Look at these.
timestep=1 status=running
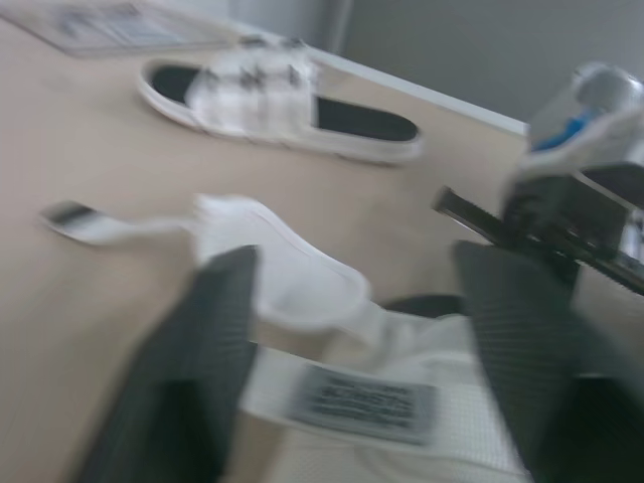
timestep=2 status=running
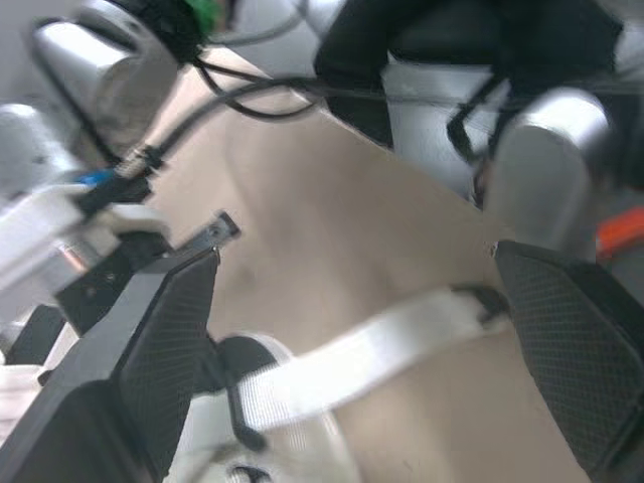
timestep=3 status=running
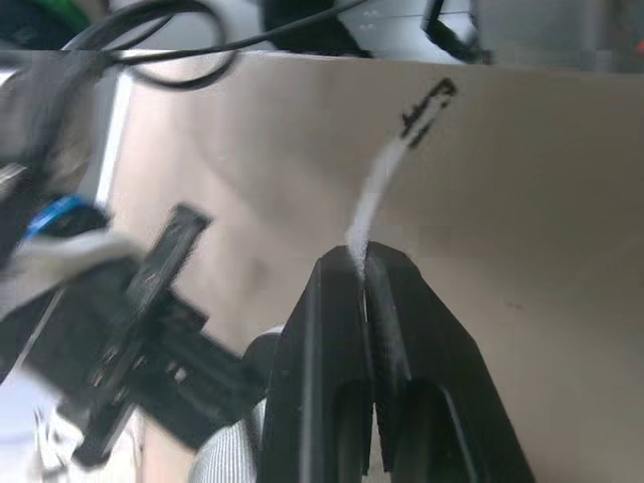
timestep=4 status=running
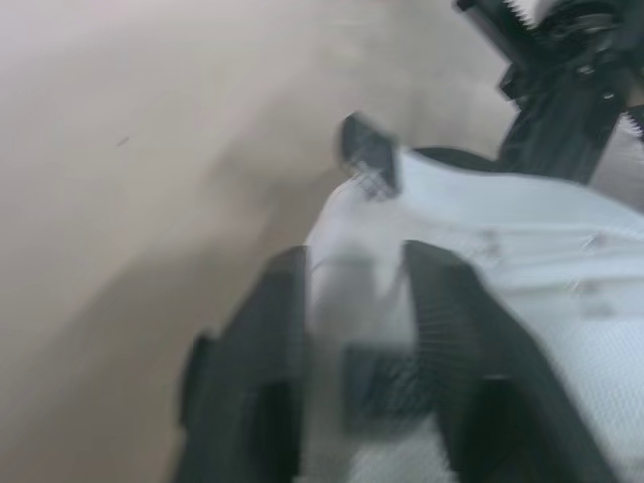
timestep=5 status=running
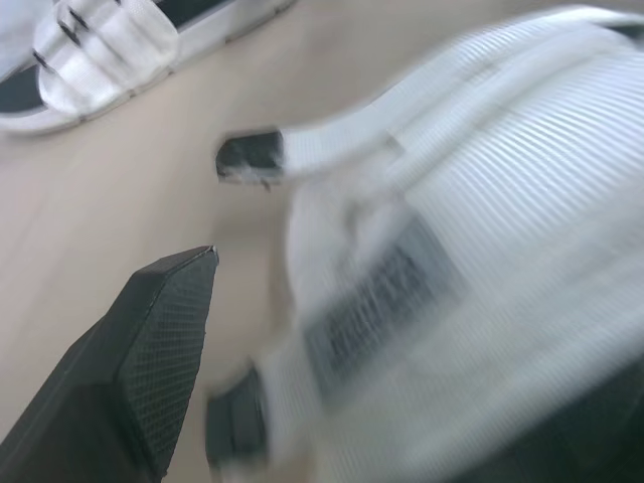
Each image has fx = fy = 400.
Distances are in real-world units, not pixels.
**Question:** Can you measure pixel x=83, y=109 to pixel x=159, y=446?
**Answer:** 296 mm

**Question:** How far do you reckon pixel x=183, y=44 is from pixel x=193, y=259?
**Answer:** 264 mm

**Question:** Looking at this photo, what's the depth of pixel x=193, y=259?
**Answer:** 88 mm

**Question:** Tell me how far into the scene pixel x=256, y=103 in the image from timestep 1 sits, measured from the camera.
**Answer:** 335 mm

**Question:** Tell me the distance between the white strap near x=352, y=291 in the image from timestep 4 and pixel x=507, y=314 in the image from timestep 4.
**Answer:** 41 mm

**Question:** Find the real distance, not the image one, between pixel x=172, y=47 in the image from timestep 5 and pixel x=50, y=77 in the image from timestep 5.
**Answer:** 87 mm

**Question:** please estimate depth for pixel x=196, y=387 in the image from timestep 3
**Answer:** 147 mm

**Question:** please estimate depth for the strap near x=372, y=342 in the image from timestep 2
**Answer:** 179 mm

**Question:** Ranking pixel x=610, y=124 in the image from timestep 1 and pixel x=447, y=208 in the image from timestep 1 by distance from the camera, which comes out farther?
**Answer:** Pixel x=447, y=208 in the image from timestep 1

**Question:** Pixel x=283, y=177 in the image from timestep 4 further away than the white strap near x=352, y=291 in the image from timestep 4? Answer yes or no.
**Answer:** Yes

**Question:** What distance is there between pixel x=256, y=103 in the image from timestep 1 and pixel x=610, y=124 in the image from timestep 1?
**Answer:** 252 mm

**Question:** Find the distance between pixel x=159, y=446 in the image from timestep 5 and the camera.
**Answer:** 66 mm

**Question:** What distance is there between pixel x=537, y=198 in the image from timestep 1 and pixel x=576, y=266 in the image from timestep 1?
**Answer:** 41 mm

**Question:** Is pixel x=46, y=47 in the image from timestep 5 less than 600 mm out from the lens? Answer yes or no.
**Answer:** Yes

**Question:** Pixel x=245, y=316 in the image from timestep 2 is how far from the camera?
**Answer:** 248 mm

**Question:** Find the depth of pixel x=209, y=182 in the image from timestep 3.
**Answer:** 292 mm

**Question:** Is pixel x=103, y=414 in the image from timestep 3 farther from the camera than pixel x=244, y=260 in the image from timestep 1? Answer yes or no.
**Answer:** Yes

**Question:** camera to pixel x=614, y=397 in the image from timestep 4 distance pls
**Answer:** 84 mm

